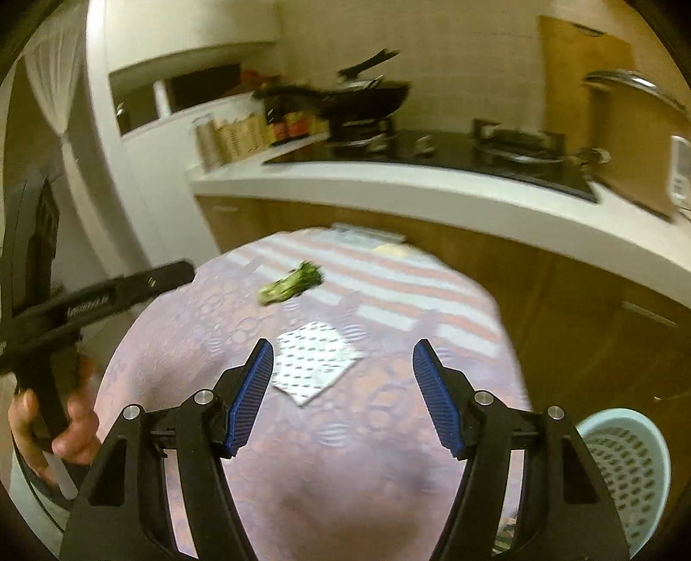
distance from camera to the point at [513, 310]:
35.9 centimeters.
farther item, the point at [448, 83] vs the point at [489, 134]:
The point at [448, 83].
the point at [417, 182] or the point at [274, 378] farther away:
The point at [417, 182].
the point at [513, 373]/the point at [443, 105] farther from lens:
The point at [443, 105].
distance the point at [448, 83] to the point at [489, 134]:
34.5 centimeters.
